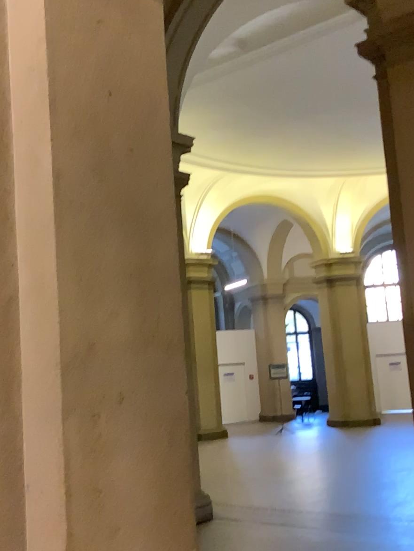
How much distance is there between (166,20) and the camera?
8.71ft

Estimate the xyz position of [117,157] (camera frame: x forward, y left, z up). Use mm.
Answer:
(2353, 284, 371)

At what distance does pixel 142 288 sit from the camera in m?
2.36

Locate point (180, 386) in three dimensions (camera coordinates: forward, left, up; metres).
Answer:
(2.40, 0.08, -0.36)

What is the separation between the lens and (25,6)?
2.25 meters

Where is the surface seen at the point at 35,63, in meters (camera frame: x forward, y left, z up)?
(2.23, 0.52, 0.64)

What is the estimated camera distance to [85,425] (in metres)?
2.11

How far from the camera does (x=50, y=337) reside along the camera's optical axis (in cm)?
216

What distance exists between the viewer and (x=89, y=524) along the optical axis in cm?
207

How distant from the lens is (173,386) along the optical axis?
93.8 inches

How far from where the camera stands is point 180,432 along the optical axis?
2.40m

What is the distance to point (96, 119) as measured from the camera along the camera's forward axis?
90.3 inches
